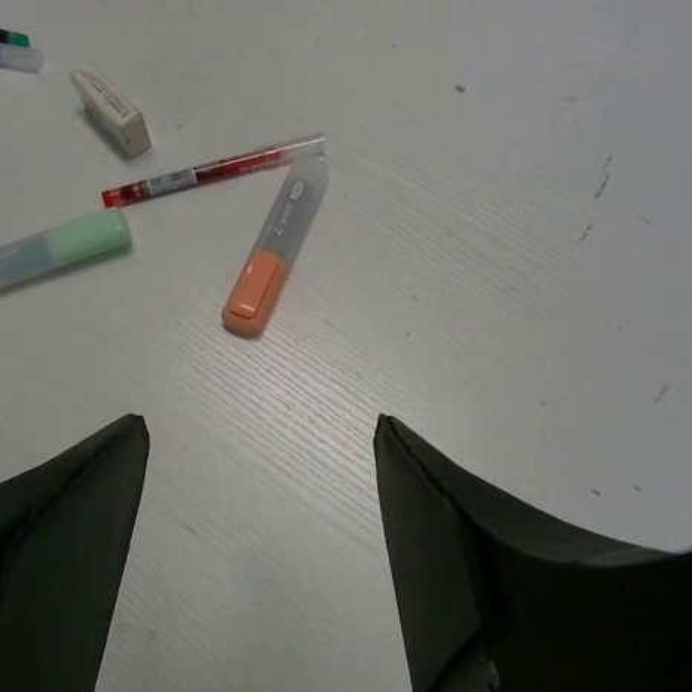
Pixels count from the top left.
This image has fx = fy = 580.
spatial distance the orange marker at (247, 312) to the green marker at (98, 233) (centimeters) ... 10
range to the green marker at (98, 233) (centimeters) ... 33
